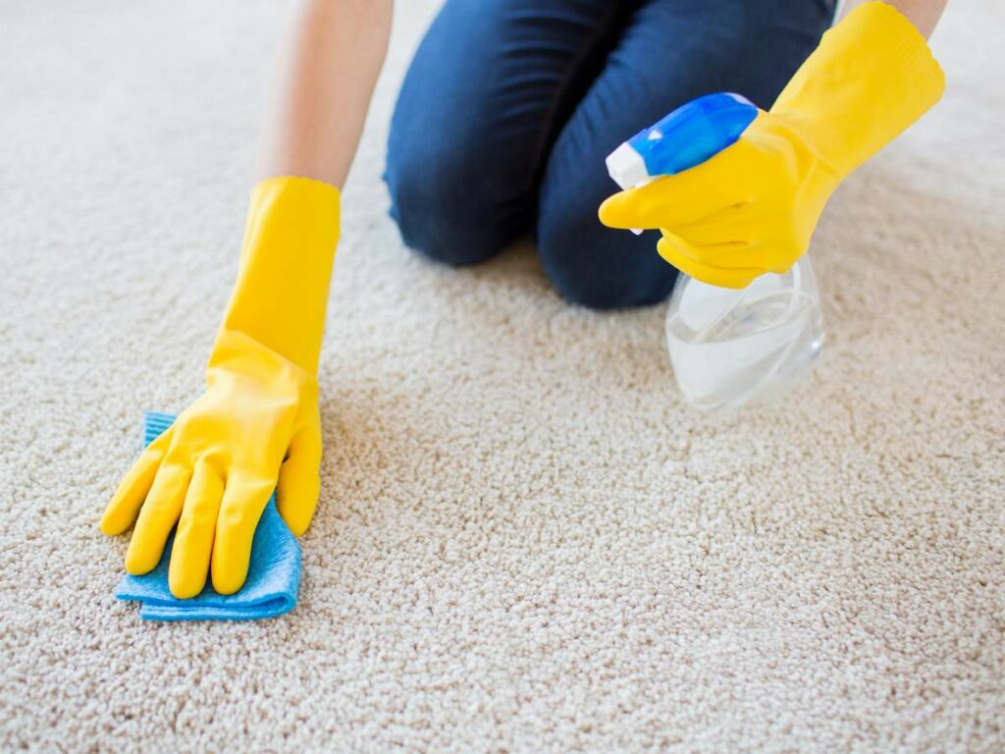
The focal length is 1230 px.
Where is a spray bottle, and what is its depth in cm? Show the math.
Location: (721, 317)
Edges: (673, 112), (764, 402)
Apparent size = √((764 - 673)² + (402 - 112)²) = 304 px
Actual size ≈ 22.4 cm
Distance from the camera = focal length × actual size / apparent size = 1230 × 22.4 / 304 = 90.6 cm
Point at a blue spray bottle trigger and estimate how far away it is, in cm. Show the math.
Location: (681, 138)
Edges: (611, 175), (752, 102)
Apparent size = √((752 - 611)² + (175 - 102)²) = 159 px
Actual size ≈ 9.4 cm
Distance from the camera = focal length × actual size / apparent size = 1230 × 9.4 / 159 = 72.7 cm
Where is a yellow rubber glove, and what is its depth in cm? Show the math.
Location: (243, 404)
Edges: (177, 594), (322, 184)
Apparent size = √((322 - 177)² + (594 - 184)²) = 435 px
Actual size ≈ 29.7 cm
Distance from the camera = focal length × actual size / apparent size = 1230 × 29.7 / 435 = 84.0 cm
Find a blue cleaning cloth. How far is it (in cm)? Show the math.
Location: (210, 604)
Edges: (164, 552), (296, 592)
Apparent size = √((296 - 164)² + (592 - 552)²) = 138 px
Actual size ≈ 8.8 cm
Distance from the camera = focal length × actual size / apparent size = 1230 × 8.8 / 138 = 78.4 cm
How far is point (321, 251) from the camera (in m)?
0.894
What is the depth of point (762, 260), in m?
0.772
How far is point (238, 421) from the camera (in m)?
0.833
